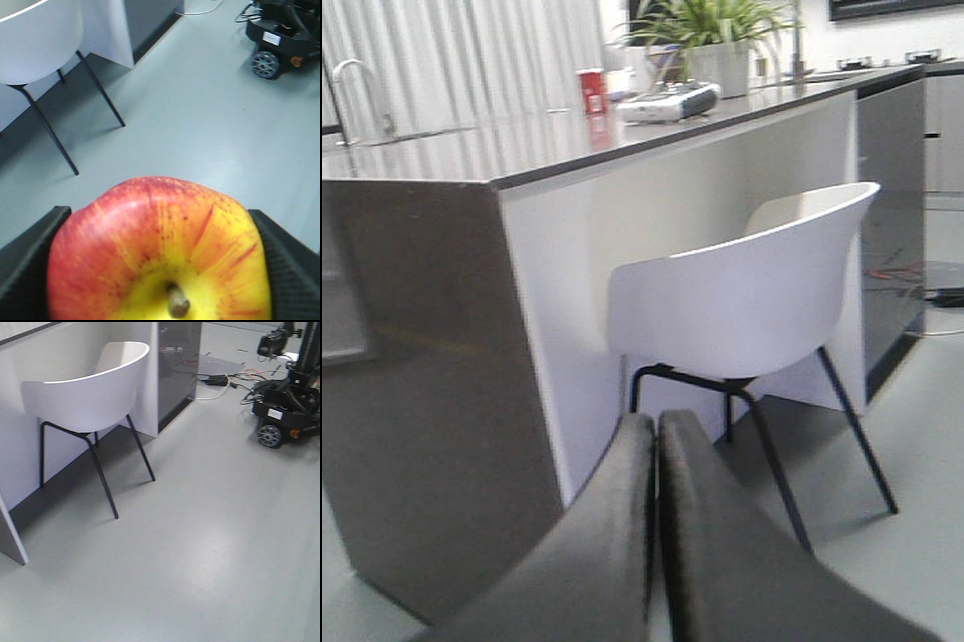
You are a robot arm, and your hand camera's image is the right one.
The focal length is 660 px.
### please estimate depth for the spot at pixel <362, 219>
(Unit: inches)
I'd estimate 38.4 inches.

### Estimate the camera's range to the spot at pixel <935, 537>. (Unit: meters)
The spot at pixel <935, 537> sits about 1.478 meters away.

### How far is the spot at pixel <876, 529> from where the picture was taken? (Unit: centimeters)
Somewhere near 152.1 centimeters.

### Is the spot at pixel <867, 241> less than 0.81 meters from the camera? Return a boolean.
False

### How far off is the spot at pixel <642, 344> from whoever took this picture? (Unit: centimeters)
About 134.1 centimeters from the camera.

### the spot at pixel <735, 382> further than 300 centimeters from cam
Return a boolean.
False

